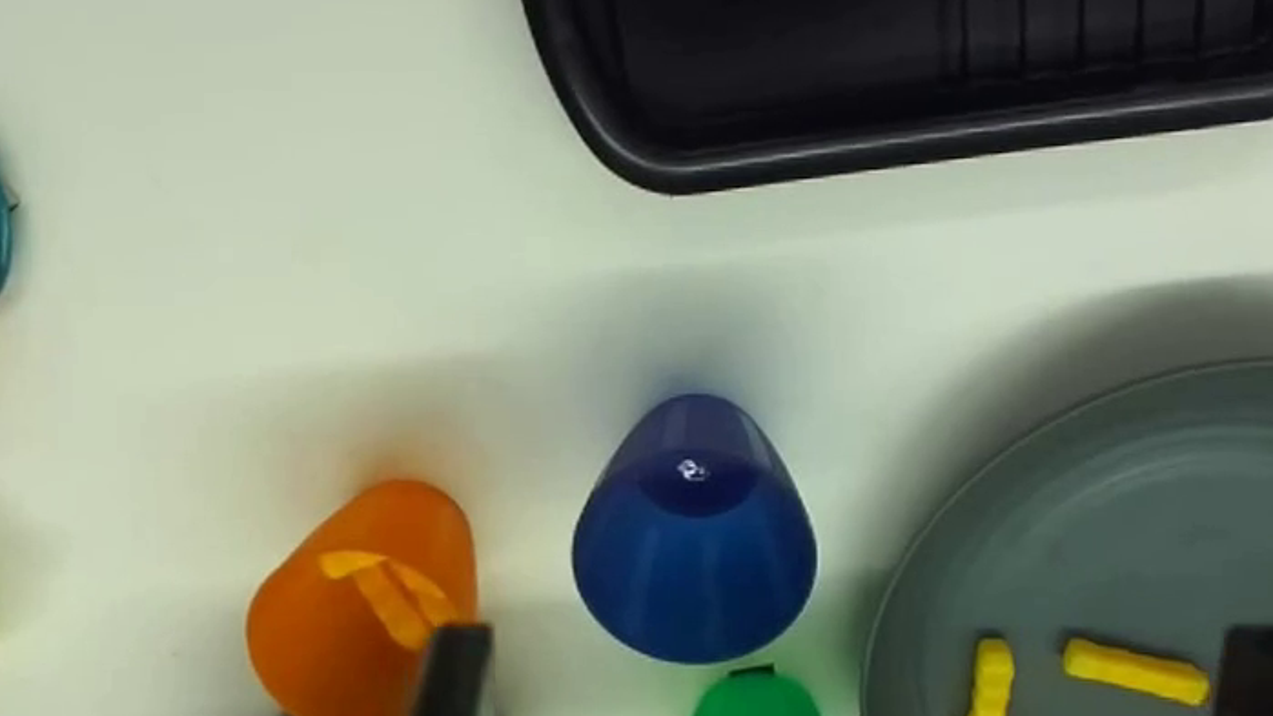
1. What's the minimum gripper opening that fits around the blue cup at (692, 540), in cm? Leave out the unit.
8.0
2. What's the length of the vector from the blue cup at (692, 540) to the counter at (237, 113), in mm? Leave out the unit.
218
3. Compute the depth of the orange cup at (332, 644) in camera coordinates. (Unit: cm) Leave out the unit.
48.9
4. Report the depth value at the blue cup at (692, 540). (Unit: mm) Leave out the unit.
491
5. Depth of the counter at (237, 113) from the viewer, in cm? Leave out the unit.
45.4
